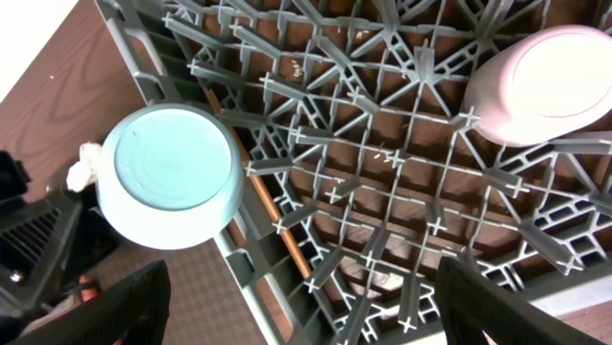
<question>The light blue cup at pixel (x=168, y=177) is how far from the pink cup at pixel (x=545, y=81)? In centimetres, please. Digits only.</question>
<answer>24.3</answer>
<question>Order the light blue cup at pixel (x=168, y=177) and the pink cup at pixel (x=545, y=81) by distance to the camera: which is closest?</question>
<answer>pink cup</answer>
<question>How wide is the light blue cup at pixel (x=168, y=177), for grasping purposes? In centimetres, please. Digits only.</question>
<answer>11.1</answer>
